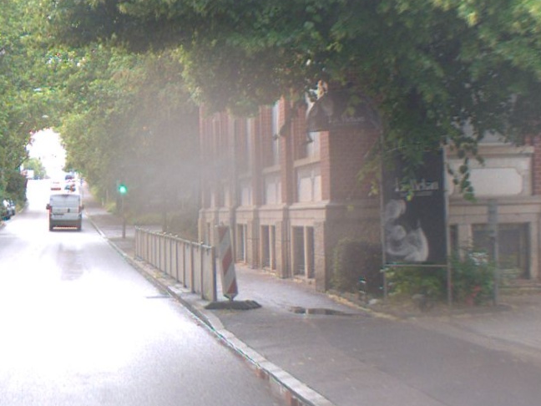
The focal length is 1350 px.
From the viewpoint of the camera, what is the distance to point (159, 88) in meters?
50.4

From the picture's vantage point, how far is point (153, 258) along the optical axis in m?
36.8

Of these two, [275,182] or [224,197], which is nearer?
[275,182]

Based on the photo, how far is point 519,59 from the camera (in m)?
17.2

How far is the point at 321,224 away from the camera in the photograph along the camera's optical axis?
23845mm

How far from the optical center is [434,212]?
63.2ft

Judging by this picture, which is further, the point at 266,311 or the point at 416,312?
the point at 266,311

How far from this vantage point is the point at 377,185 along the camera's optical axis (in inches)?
816

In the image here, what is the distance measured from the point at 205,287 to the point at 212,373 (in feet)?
31.1

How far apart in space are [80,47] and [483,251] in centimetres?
648

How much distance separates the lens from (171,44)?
821 inches

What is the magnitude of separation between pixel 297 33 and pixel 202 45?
12.8 feet

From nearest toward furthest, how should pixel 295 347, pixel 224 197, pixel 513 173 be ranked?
pixel 295 347 < pixel 513 173 < pixel 224 197

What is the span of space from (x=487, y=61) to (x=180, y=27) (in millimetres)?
4123

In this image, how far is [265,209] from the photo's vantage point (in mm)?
31568

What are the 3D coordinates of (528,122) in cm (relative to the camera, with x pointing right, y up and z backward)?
(391, 117, -2129)

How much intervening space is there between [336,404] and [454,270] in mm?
8154

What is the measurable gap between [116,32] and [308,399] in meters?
8.83

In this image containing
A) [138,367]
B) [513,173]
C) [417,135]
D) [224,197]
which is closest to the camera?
[138,367]

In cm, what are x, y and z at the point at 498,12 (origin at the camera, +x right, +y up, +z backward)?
(256, 206, -1582)

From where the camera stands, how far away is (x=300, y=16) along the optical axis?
1780 centimetres

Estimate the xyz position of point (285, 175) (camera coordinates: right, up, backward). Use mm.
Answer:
(310, 549, -28363)

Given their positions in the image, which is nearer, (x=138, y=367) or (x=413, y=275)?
(x=138, y=367)
